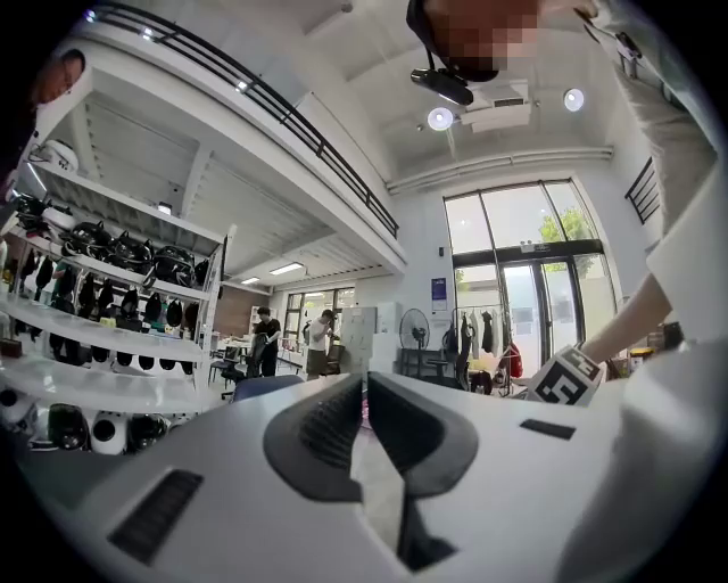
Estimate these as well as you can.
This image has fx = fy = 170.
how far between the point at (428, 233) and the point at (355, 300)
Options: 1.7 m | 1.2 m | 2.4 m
2.4 m
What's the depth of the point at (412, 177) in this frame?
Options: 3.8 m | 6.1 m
3.8 m
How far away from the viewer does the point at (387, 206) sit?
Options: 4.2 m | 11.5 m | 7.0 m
4.2 m
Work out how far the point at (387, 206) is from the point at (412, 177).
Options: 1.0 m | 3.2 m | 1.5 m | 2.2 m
1.0 m
